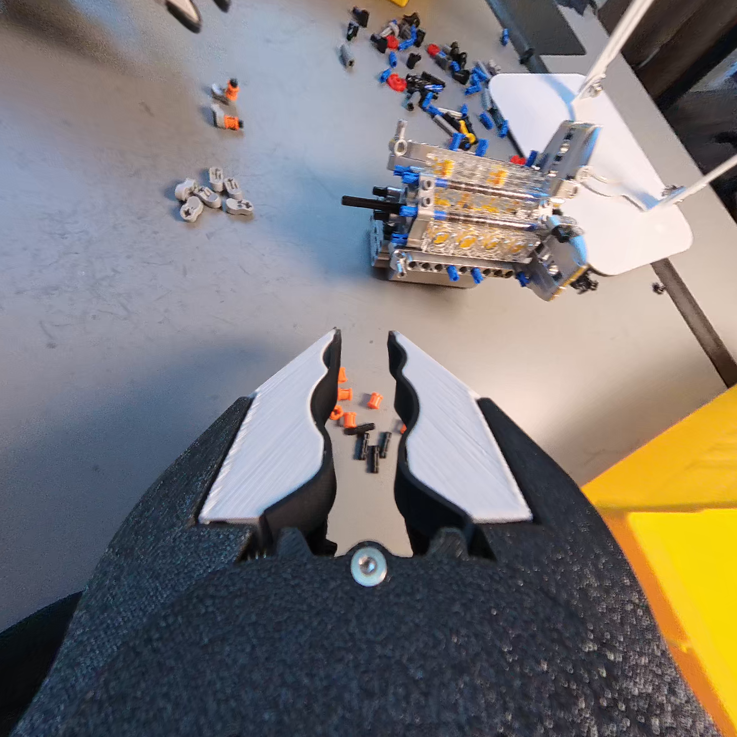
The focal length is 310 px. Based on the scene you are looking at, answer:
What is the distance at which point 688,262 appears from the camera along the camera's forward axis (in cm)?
30.9

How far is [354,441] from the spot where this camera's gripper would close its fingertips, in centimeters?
6.3

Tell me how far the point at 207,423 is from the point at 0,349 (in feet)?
0.33

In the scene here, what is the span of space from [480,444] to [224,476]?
0.06 meters

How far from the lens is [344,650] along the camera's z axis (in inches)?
1.69

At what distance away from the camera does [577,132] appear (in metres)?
0.16

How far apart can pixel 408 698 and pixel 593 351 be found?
0.901 ft

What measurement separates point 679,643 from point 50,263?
35.8cm

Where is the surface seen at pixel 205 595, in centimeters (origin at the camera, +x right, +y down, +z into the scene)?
(-2.5, 3.5, 4.8)

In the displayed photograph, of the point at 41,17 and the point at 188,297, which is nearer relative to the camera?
the point at 188,297

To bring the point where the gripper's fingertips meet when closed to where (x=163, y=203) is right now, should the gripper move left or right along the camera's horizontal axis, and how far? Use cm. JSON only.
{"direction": "left", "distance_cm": 12.3}

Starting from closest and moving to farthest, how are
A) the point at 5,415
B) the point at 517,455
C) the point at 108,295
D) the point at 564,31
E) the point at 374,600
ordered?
the point at 374,600, the point at 517,455, the point at 5,415, the point at 108,295, the point at 564,31

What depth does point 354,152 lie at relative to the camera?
0.772ft

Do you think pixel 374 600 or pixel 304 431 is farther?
pixel 304 431

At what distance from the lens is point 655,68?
1.73 meters

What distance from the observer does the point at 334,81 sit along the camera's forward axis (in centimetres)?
24.9

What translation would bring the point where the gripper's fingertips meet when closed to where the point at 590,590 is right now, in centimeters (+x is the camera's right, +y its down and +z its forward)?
(3.8, 5.2, -10.0)

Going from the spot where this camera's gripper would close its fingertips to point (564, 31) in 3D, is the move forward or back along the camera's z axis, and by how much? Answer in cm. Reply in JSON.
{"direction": "forward", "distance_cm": 21.4}

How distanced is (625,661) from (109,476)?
0.19m

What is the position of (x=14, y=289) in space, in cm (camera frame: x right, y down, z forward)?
(-17.7, -3.9, 15.4)

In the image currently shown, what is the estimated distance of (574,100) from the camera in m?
0.31

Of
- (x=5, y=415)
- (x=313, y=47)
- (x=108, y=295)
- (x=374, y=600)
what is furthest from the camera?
(x=313, y=47)

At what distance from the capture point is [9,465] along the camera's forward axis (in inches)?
5.36

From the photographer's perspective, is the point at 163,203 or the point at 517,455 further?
the point at 163,203

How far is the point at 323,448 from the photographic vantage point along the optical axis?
7.8 cm

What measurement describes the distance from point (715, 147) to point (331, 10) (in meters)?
2.95

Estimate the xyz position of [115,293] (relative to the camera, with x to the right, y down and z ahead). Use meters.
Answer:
(-0.136, -0.040, 0.166)
